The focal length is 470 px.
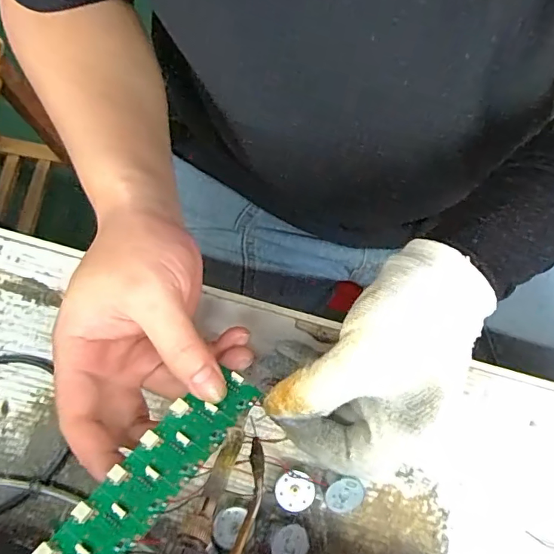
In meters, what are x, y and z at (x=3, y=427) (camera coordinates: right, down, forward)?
(-0.171, 0.095, 0.303)

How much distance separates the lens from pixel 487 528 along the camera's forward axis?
0.271 meters

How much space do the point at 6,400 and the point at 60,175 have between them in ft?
2.780

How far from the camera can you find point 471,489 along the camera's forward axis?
10.94 inches

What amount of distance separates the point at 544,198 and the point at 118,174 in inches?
8.96

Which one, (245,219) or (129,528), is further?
(245,219)

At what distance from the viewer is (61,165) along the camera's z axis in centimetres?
105.5

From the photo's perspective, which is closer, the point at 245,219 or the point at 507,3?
the point at 507,3

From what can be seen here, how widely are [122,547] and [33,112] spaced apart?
0.874m

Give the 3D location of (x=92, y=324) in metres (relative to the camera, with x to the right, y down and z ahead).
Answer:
(-0.089, 0.023, 0.235)

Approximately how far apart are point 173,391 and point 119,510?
0.068m

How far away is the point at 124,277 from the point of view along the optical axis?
22.7 centimetres

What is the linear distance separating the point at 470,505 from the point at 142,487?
0.195 meters

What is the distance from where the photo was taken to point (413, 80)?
287 mm

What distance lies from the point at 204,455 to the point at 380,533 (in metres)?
0.132

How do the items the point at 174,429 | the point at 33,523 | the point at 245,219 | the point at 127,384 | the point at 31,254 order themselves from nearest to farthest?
the point at 174,429, the point at 127,384, the point at 33,523, the point at 31,254, the point at 245,219

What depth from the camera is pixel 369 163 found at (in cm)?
36.7

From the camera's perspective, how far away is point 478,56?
25.2 cm

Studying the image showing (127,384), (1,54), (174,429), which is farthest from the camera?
(1,54)

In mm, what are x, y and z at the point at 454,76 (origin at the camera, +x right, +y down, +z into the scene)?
(100, -112, 270)

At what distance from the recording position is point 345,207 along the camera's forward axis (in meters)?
0.417

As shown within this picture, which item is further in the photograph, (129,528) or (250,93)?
(250,93)

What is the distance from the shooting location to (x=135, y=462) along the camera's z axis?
0.220 m
